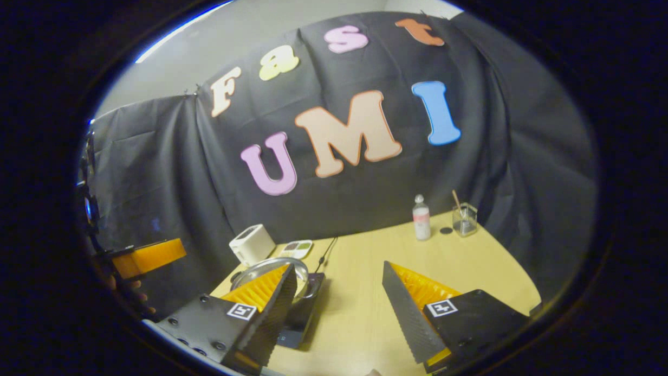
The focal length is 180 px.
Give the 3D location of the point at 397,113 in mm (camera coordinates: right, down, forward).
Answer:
(269, -363, 645)

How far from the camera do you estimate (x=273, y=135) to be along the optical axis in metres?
0.783

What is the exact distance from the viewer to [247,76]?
27.83 inches

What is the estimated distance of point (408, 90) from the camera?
1.971 feet

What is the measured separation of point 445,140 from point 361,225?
603 millimetres

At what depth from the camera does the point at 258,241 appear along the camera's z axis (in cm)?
72.6

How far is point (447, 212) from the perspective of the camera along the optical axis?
728mm

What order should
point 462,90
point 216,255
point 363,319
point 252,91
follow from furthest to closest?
point 216,255 > point 252,91 > point 462,90 > point 363,319

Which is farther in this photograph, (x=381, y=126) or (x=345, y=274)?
(x=381, y=126)

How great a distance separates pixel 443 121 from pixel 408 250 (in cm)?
63.0

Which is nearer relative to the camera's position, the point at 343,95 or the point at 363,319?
the point at 363,319

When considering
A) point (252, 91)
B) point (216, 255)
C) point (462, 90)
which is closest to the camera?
point (462, 90)

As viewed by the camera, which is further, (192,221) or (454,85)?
(192,221)

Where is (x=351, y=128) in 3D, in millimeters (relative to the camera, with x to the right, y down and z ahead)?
(75, -288, 703)

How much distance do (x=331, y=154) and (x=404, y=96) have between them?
44.8 cm

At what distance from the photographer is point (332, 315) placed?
34.6 cm

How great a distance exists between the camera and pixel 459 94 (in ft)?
1.730

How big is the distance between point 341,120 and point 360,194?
38.6 centimetres

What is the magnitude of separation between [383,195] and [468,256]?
0.475m

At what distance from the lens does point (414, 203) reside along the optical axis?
29.37 inches

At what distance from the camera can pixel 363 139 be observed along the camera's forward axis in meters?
0.705

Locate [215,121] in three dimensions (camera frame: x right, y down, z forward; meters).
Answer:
(-0.695, -0.445, 0.773)

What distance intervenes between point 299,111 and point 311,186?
411mm
